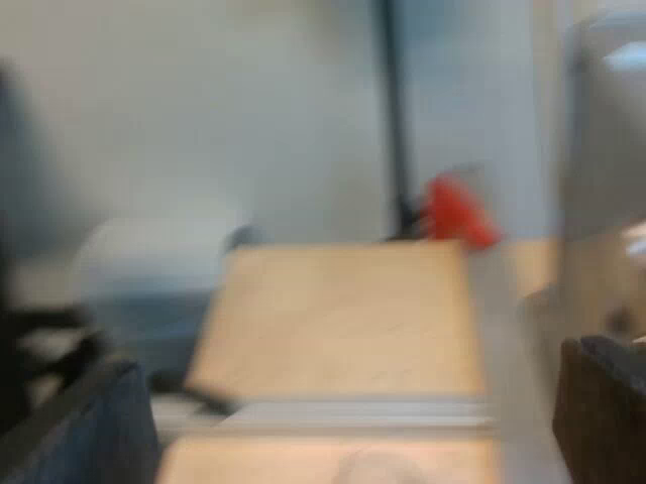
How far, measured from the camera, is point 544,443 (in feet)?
1.534

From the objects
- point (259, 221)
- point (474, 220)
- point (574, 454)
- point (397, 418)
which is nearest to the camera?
point (574, 454)

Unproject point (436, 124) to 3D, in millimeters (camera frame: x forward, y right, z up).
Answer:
(984, 169, 213)

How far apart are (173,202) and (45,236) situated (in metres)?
0.307

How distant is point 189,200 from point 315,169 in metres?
0.255

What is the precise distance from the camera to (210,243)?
1087 millimetres

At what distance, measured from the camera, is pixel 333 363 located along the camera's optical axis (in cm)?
62.7

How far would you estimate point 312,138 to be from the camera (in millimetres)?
1013

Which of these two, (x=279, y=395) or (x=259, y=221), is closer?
(x=279, y=395)

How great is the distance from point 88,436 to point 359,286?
0.619 metres

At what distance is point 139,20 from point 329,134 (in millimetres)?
336

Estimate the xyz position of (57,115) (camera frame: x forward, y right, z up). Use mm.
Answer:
(1069, -475, 246)

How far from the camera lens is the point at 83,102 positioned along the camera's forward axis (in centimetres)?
104.6

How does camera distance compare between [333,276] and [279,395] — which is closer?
[279,395]

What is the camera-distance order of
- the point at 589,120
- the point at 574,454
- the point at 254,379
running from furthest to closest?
1. the point at 254,379
2. the point at 589,120
3. the point at 574,454

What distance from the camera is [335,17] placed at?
2.940ft

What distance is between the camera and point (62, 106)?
105.6 centimetres

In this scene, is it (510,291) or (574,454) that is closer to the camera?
(574,454)

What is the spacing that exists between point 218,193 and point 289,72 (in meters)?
0.272

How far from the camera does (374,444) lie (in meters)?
0.539

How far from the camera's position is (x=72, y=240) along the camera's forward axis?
1.243 m

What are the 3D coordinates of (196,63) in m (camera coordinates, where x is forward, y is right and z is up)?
(0.969, -0.212, 0.306)

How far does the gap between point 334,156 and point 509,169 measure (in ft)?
0.952
